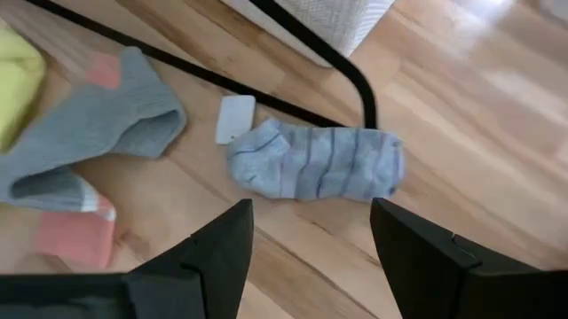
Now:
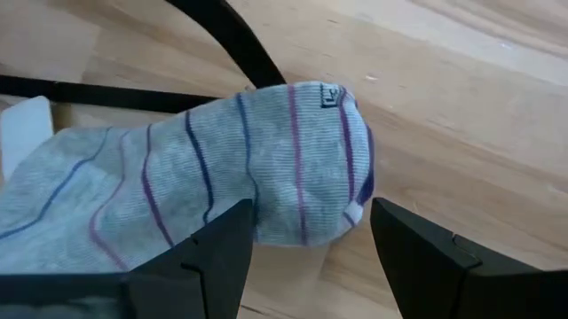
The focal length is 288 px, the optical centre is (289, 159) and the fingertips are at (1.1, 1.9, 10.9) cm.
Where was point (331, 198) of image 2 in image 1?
[384, 182]
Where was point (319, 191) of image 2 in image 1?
[380, 177]
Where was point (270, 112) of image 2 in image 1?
[370, 140]
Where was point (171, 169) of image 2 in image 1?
[319, 150]
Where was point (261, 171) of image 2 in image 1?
[359, 162]
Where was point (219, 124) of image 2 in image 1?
[345, 138]
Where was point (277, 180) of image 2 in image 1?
[365, 168]
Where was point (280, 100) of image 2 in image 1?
[376, 137]
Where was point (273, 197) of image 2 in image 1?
[362, 174]
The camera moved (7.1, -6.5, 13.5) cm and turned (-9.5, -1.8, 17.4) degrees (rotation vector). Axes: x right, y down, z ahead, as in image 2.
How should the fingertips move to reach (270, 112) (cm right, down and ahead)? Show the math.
In image 1: (370, 140)
Lens distortion: small
Without the rotation = (370, 140) rotated by (9.5, 1.8, -17.4) degrees = (365, 65)
Disparity in x = 365 - 270 = 95 px
Pixels from centre = 365 - 289 = 76 px
Depth = (focal length * move right - pixels from centre * move ahead) / disparity = (288 * 7.1 - 76 * 13.5) / 95 = (2044.8 - 1026) / 95 = 1018.8 / 95 = 10.7 cm
Right of the camera = (x - centre x) * depth / focal length = (270 - 289) * 10.7 / 288 = -0.7 cm
Down from the camera = (y - centre y) * depth / focal length = (112 - 159) * 10.7 / 288 = -1.7 cm
From the fingertips = (right, down, depth) - fingertips = (-0.7, -1.7, 10.7) - (1.1, 1.9, 10.9) = (-1.8, -3.6, -0.2) cm
Between the fingers? no
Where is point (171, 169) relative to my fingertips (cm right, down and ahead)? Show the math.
In image 1: (319, 150)
Lens distortion: small
Without the rotation = (319, 150) rotated by (9.5, 1.8, -17.4) degrees = (317, 92)
Disparity in x = 317 - 171 = 146 px
Pixels from centre = 317 - 289 = 28 px
Depth = (focal length * move right - pixels from centre * move ahead) / disparity = (288 * 7.1 - 28 * 13.5) / 146 = (2044.8 - 378) / 146 = 1666.8 / 146 = 11.4 cm
Right of the camera = (x - centre x) * depth / focal length = (171 - 289) * 11.4 / 288 = -4.7 cm
Down from the camera = (y - centre y) * depth / focal length = (169 - 159) * 11.4 / 288 = 0.4 cm
From the fingertips = (right, down, depth) - fingertips = (-4.7, 0.4, 11.4) - (1.1, 1.9, 10.9) = (-5.8, -1.5, 0.5) cm
Between the fingers? no
